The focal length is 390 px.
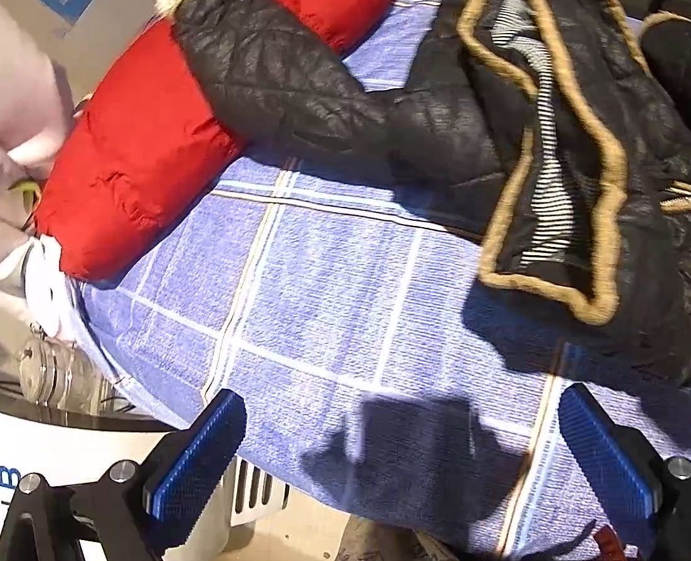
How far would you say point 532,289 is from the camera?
0.572ft

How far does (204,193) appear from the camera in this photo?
0.44 meters

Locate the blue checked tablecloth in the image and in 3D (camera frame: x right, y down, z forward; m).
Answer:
(341,306), at (-0.004, 0.023, 0.355)

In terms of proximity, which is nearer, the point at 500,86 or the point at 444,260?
the point at 500,86

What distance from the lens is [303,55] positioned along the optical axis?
334 mm

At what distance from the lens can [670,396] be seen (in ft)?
0.78

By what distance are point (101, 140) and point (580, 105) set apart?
495 mm

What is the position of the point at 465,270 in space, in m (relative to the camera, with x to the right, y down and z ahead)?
(0.104, -0.009, 0.329)

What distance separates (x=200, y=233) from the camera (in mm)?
429

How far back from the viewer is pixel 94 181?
1.256 ft

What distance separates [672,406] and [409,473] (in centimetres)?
24.0

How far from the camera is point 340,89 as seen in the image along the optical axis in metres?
0.33

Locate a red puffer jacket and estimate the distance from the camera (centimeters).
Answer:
(150, 141), 37.8 centimeters

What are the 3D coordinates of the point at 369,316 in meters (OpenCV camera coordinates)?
(0.021, 0.032, 0.345)

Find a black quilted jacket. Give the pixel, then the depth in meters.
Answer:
(627, 179), 0.139 meters

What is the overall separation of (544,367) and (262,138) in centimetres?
34.4

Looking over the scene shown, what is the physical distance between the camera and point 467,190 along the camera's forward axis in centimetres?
27.1

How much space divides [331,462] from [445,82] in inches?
13.03

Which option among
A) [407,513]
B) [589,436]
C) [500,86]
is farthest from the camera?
[407,513]

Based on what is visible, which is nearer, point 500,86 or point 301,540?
point 500,86
